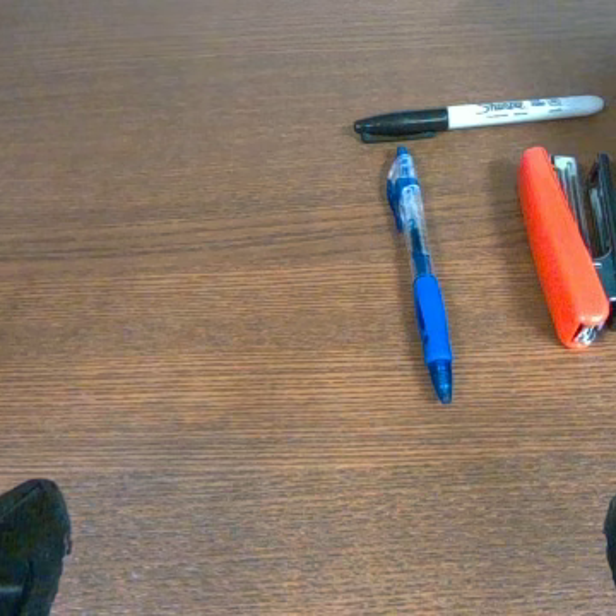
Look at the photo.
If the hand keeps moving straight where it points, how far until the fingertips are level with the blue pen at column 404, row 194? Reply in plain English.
19.7 centimetres.
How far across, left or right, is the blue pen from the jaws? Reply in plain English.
Should be 3.0 centimetres to the right.
